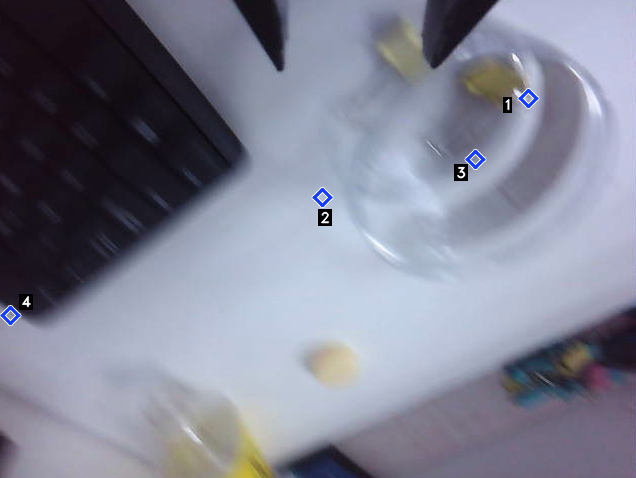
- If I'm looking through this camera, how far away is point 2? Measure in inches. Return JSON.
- {"answer_in": 9.9}
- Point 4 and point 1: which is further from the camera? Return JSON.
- {"answer": "point 4"}
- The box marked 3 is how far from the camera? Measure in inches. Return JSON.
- {"answer_in": 9.5}
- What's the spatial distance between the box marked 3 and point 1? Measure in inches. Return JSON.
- {"answer_in": 1.4}
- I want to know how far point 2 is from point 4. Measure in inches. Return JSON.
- {"answer_in": 8.0}
